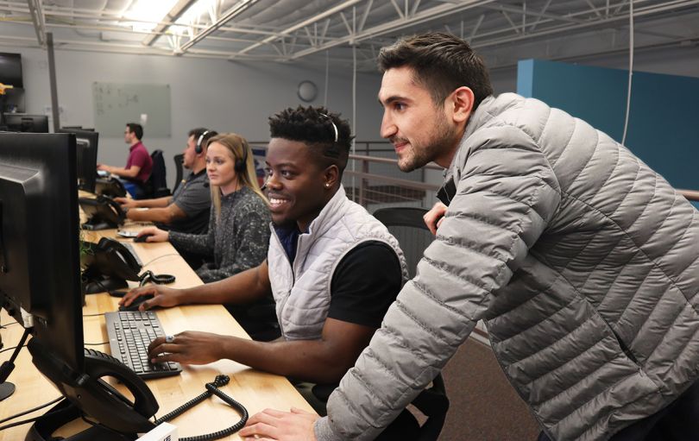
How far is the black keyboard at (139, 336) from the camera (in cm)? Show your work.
Opposite edges: (105, 314), (181, 371)
True size ≈ 24.9 cm
Size in the image = √((181 - 105)² + (371 - 314)²) = 95 px
Focal length ≈ 550 px
Depth = focal length × true size / size in the image = 550 × 24.9 / 95 = 144.2 cm
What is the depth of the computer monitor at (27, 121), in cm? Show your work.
Opposite edges: (2, 121), (48, 124)
True size ≈ 33.4 cm
Size in the image = √((48 - 2)² + (124 - 121)²) = 46 px
Depth = focal length × true size / size in the image = 550 × 33.4 / 46 = 399.3 cm
